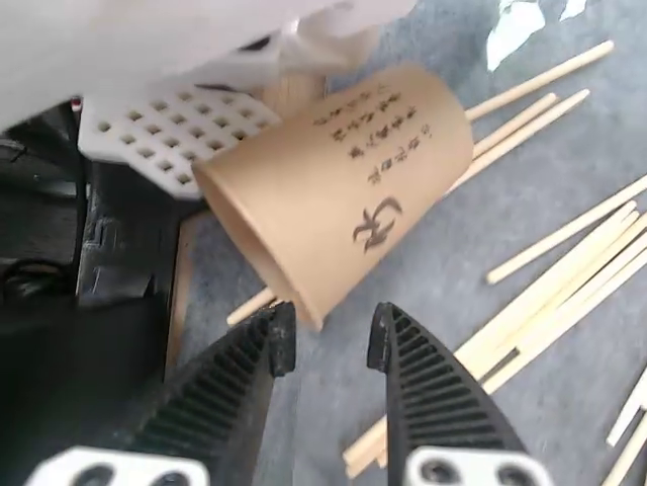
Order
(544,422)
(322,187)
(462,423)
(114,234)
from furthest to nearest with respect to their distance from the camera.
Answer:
(544,422) → (114,234) → (322,187) → (462,423)

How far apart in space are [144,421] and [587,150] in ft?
0.805

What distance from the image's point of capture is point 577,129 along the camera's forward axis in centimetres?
24.0

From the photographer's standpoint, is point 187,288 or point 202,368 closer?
point 202,368

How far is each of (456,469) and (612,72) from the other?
0.253 meters

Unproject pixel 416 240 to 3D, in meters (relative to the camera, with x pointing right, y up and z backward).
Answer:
(0.047, -0.001, -0.219)

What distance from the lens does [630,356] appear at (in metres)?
0.236

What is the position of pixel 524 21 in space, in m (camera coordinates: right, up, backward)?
(0.107, 0.111, -0.239)

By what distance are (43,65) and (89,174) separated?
4.06 inches

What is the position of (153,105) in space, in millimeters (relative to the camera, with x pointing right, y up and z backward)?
(-67, 54, -187)

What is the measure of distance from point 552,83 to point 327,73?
0.124 metres

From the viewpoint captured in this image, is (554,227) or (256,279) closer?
(256,279)

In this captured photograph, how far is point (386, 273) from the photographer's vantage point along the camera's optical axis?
0.707ft

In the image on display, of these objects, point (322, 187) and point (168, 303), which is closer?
point (322, 187)

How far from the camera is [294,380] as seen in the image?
20.5cm

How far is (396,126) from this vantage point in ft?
0.517

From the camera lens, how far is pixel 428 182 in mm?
167

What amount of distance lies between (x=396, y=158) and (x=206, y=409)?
0.101 m

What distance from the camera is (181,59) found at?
0.357 feet

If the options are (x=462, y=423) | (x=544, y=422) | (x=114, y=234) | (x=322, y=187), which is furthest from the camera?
(x=544, y=422)

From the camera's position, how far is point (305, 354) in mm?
206

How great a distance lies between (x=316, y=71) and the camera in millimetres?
195
